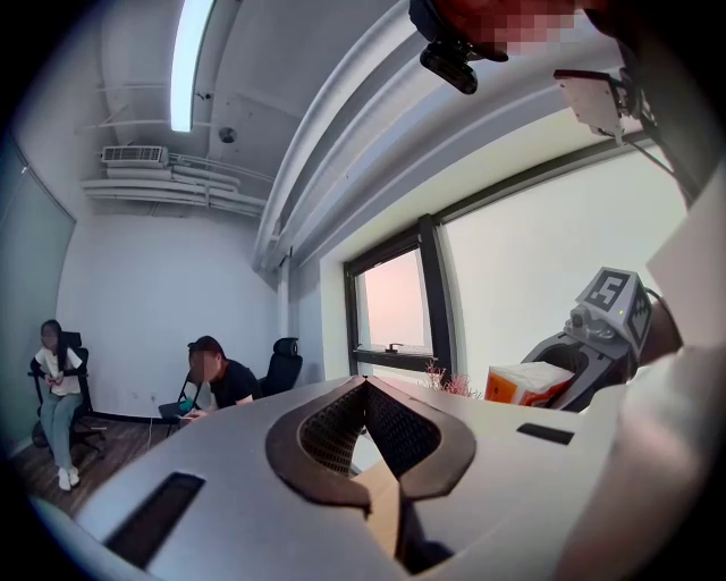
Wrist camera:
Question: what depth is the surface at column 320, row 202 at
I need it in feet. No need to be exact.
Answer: approximately 3 feet

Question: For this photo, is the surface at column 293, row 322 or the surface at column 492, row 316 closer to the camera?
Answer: the surface at column 492, row 316

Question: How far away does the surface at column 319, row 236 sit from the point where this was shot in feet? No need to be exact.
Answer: approximately 5 feet

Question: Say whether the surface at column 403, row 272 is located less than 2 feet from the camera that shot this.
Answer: nope

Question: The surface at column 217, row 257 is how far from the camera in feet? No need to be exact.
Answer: approximately 6 feet

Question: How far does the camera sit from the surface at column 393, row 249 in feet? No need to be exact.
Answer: approximately 4 feet

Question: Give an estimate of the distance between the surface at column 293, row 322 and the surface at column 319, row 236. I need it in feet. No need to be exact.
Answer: approximately 4 feet

